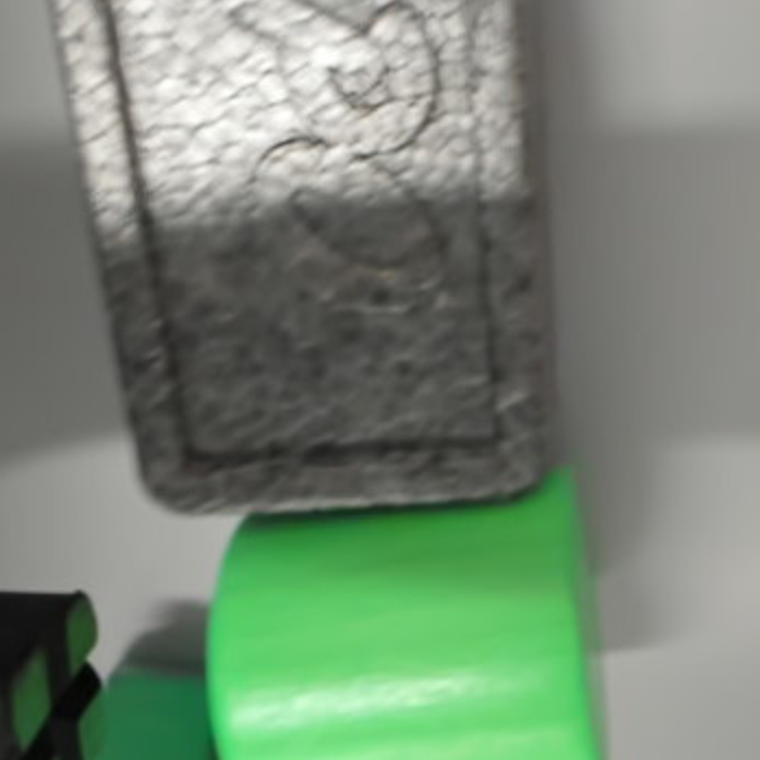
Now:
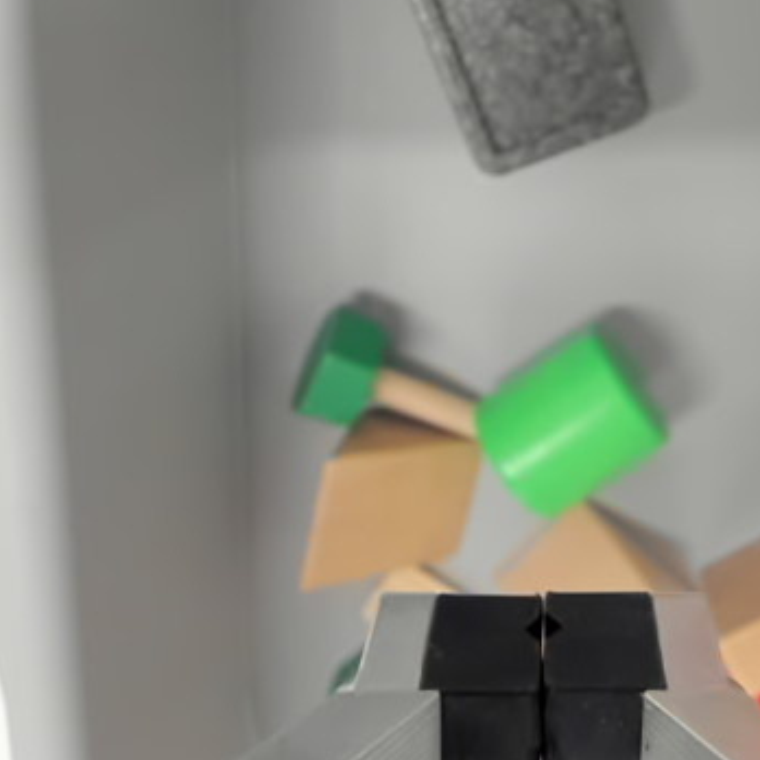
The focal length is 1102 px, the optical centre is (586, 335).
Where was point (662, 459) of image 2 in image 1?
out of view
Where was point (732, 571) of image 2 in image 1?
out of view
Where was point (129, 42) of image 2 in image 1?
out of view
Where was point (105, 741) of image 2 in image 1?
out of view
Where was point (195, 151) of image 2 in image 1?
out of view
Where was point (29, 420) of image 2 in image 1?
out of view
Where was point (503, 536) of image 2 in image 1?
out of view
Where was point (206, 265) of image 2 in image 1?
out of view
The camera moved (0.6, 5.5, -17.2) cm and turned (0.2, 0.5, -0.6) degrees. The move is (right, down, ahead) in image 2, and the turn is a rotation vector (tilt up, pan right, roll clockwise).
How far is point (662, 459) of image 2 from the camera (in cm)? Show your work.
Same point in image 1: out of view, so can't triangulate
Depth ≈ 36.6 cm
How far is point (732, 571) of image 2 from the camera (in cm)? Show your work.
Same point in image 1: out of view, so can't triangulate
Depth ≈ 36.7 cm
